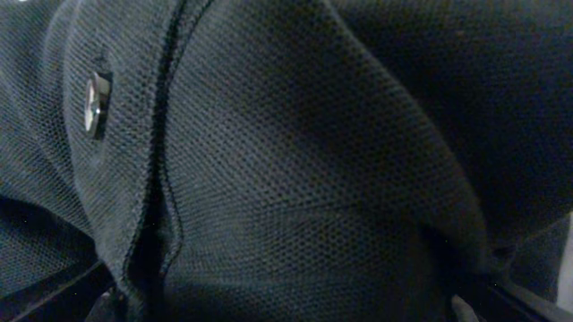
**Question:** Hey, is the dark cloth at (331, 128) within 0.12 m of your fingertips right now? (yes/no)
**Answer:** Yes

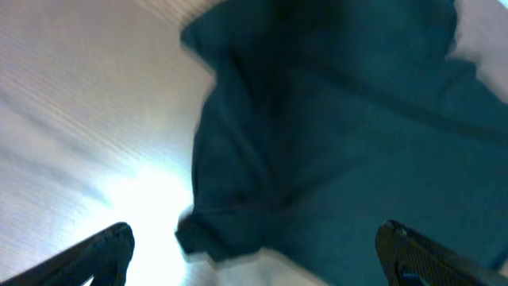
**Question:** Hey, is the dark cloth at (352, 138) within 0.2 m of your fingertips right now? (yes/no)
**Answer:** No

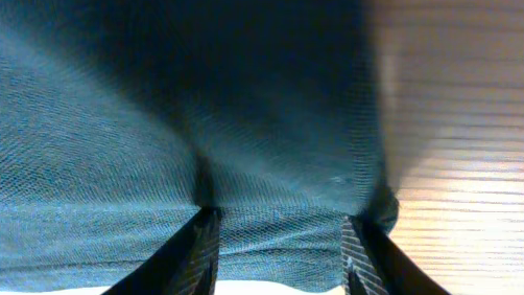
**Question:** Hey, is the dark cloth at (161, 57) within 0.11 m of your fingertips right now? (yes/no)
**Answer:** Yes

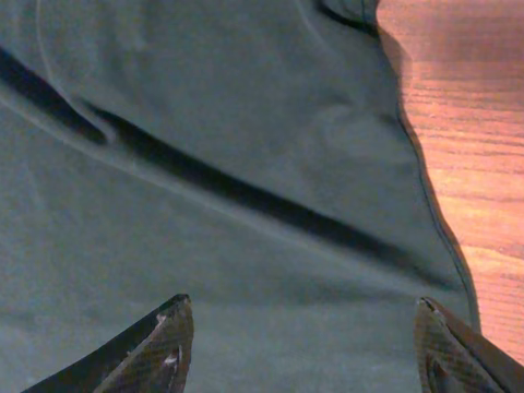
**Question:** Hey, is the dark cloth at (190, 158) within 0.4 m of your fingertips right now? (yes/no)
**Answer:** Yes

